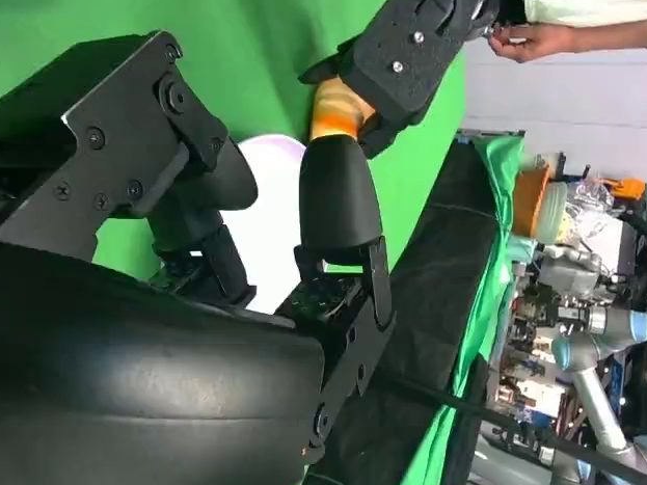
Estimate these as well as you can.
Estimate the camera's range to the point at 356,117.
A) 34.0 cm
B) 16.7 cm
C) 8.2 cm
A) 34.0 cm
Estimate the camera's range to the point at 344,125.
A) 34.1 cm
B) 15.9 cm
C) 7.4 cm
A) 34.1 cm
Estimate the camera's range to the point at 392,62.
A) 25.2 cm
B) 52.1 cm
A) 25.2 cm
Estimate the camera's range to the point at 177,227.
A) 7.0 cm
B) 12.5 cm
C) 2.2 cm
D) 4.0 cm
B) 12.5 cm
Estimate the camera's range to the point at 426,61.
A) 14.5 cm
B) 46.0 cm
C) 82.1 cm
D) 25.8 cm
D) 25.8 cm
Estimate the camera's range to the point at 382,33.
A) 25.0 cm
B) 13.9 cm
A) 25.0 cm
